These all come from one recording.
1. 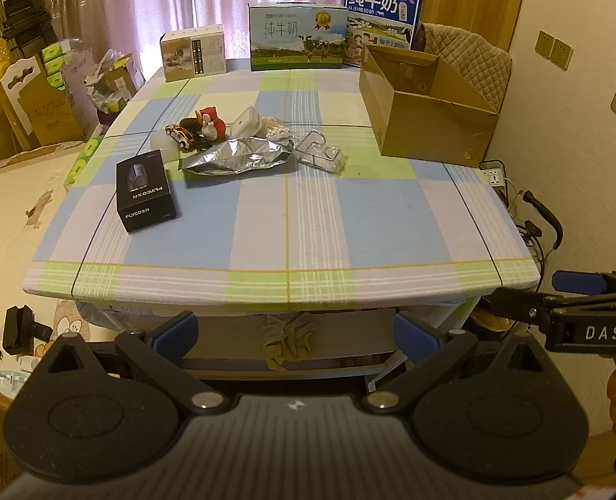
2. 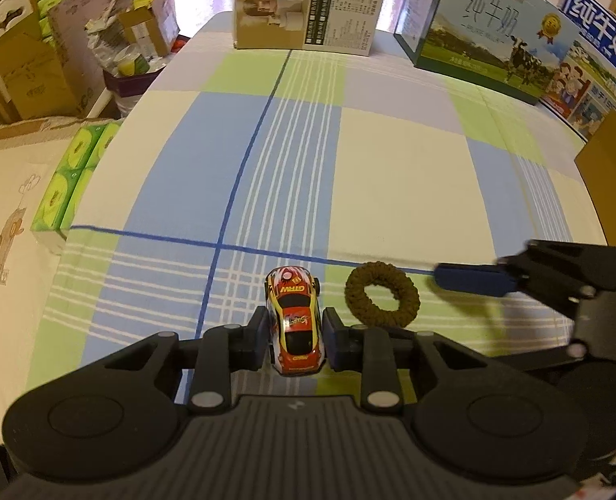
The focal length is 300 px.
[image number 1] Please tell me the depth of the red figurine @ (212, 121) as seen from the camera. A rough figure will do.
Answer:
I'd say 47 cm.
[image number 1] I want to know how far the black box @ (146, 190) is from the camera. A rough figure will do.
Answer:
36 cm from the camera.
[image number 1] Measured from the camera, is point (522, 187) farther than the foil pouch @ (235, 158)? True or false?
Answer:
True.
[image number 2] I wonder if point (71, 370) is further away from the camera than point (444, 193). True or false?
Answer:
False.
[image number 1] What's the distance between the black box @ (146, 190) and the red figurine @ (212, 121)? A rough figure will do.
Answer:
approx 19 cm
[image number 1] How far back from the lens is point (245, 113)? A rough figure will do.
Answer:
About 49 cm from the camera.
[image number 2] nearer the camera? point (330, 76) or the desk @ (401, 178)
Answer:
The desk @ (401, 178).
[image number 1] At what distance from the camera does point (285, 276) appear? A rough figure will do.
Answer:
Roughly 35 cm from the viewpoint.
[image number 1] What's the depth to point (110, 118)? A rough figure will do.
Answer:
104 cm or so.
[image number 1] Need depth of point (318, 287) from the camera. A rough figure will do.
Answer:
Its depth is about 34 cm.
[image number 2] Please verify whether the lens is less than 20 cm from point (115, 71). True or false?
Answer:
False.
